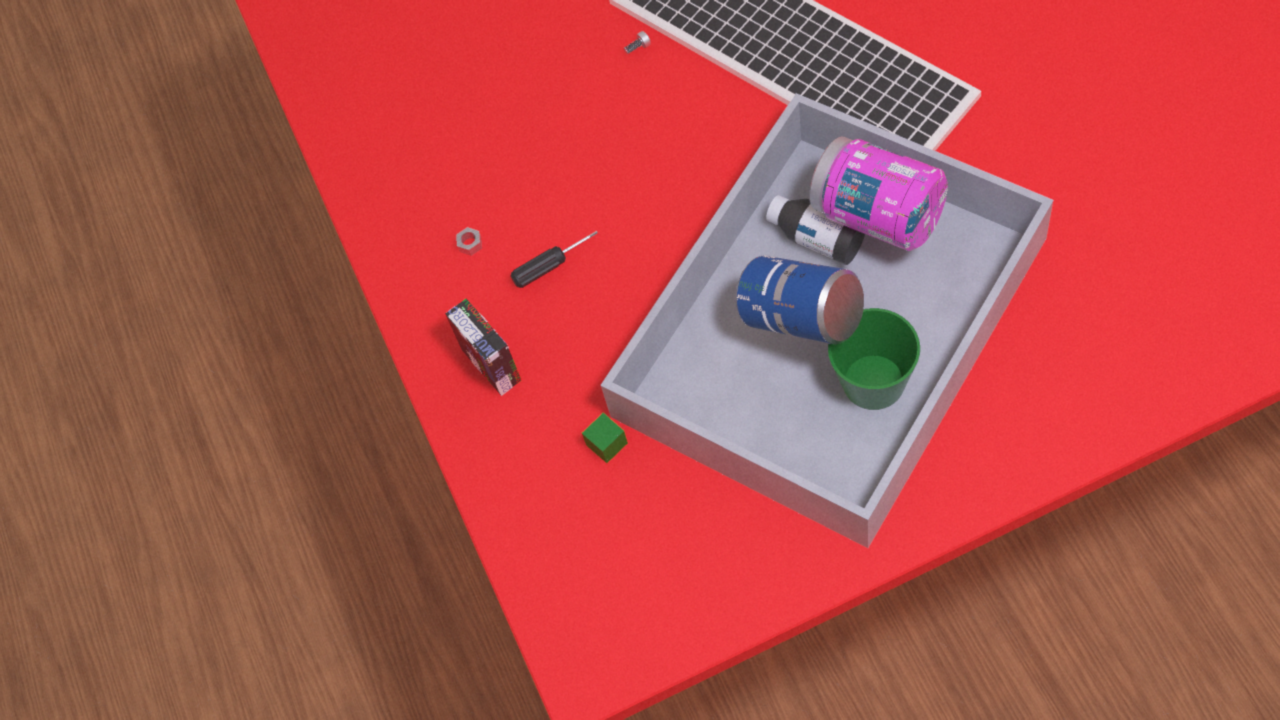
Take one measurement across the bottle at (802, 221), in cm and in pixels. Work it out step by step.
Physical size ≈ 10.8 cm
Opposite edges: (771, 202), (856, 254)
Size in the image = sqrt((856 - 771)^2 + (254 - 202)^2) = 100 px
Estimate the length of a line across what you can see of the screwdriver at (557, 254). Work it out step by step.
Physical size ≈ 10.9 cm
Opposite edges: (513, 281), (597, 232)
Size in the image = sqrt((597 - 513)^2 + (281 - 232)^2) = 97 px
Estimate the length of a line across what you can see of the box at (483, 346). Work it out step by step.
Physical size ≈ 10.7 cm
Opposite edges: (451, 309), (516, 384)
Size in the image = sqrt((516 - 451)^2 + (384 - 309)^2) = 99 px
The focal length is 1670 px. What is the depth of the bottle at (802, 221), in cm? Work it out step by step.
Distance from the camera = focal length * physical size / size in the image = 1670 * 10.8 / 100 = 180.4 cm
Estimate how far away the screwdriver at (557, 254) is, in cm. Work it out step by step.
Distance from the camera = focal length * physical size / size in the image = 1670 * 10.9 / 97 = 187.7 cm
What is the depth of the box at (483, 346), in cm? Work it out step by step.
Distance from the camera = focal length * physical size / size in the image = 1670 * 10.7 / 99 = 180.5 cm
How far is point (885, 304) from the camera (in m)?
1.75
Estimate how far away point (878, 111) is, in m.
1.85
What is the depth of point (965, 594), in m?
2.37
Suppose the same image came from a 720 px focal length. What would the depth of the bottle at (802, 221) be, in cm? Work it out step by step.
Distance from the camera = focal length * physical size / size in the image = 720 * 10.8 / 100 = 77.8 cm
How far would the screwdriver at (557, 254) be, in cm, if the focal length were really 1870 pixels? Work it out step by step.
Distance from the camera = focal length * physical size / size in the image = 1870 * 10.9 / 97 = 210.1 cm
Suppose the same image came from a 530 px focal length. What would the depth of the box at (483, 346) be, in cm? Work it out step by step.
Distance from the camera = focal length * physical size / size in the image = 530 * 10.7 / 99 = 57.3 cm
